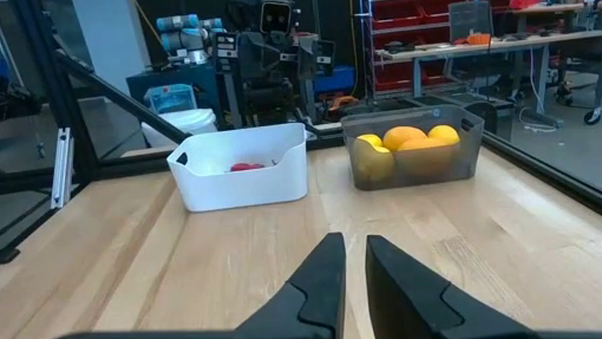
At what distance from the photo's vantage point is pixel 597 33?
9.735ft

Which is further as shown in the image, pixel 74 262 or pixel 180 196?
pixel 180 196

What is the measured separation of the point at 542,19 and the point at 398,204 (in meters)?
3.807

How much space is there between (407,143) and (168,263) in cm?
35.5

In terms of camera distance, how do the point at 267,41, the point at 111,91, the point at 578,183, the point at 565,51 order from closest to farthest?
the point at 578,183
the point at 267,41
the point at 111,91
the point at 565,51

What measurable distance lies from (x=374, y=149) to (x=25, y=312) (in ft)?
1.448

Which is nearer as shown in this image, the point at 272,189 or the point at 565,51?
the point at 272,189

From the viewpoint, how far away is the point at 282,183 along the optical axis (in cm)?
53.8

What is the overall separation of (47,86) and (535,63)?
379.7 cm

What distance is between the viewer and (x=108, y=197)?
2.139ft

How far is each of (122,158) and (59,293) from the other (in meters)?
0.404

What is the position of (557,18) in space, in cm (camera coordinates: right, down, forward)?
(226.2, -133.0, 329.4)

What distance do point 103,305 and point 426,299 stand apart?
1.317 ft

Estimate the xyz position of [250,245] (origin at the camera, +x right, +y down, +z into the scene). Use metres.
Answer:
(-0.059, 0.090, 0.456)

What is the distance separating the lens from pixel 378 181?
55.0cm

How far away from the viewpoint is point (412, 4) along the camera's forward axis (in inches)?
139.71

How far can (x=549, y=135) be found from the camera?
2848mm

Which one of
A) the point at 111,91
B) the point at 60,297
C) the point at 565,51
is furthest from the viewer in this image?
the point at 565,51

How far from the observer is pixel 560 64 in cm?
339.8

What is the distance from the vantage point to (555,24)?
130.87 inches

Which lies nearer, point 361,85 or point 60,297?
point 60,297

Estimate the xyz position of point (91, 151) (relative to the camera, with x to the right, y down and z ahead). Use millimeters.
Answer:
(-389, -32, 733)

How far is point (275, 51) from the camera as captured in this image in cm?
52.1
